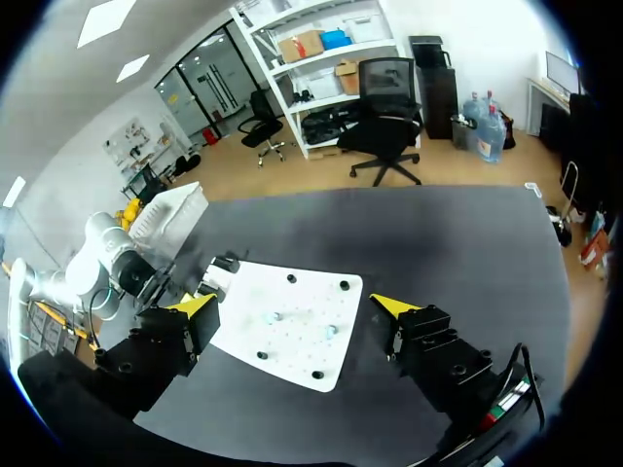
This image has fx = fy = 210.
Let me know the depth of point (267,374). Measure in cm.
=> Roughly 22.0cm
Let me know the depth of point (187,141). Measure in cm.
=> Roughly 433.2cm
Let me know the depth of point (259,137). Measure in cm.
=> Roughly 206.9cm
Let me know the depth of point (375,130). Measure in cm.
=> Roughly 122.9cm
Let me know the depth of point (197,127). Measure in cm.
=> Roughly 411.1cm
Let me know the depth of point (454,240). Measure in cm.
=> Roughly 23.9cm
